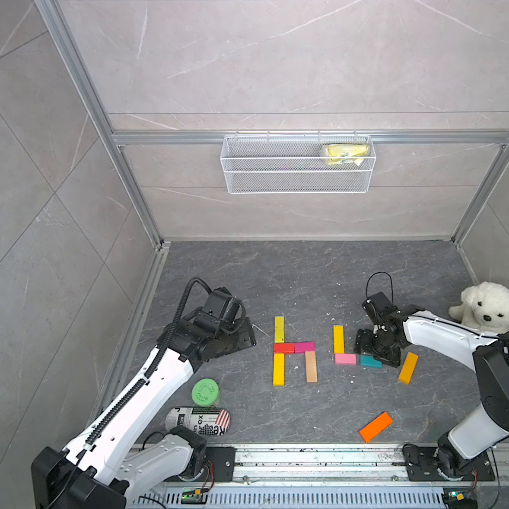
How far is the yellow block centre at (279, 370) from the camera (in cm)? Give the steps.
Edge pixels: (279, 353), (279, 386)
Physical size ~ 8.8 cm
Size in pixels = 386 - 353 = 33 px
Focal length ~ 310 px
Distance = focal length * physical size / size in pixels = 310 * 8.8 / 33 = 82.7 cm
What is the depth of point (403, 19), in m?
0.733
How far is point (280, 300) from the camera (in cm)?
105.6
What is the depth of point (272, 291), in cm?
108.0
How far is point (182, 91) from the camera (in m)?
0.846
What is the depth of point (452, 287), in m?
1.092
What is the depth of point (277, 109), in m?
0.888
